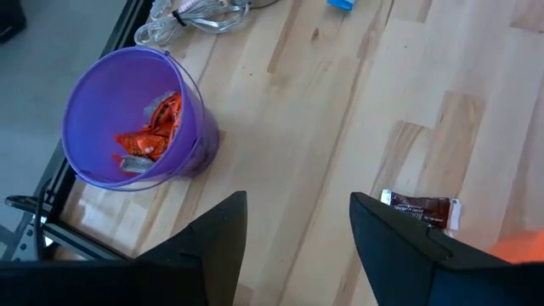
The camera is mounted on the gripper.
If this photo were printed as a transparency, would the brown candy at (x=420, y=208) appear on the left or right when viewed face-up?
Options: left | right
right
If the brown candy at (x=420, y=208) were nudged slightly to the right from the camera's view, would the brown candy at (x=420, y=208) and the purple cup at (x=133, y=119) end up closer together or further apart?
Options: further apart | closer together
further apart
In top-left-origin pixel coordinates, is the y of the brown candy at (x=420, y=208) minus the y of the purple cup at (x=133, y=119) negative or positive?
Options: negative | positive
positive
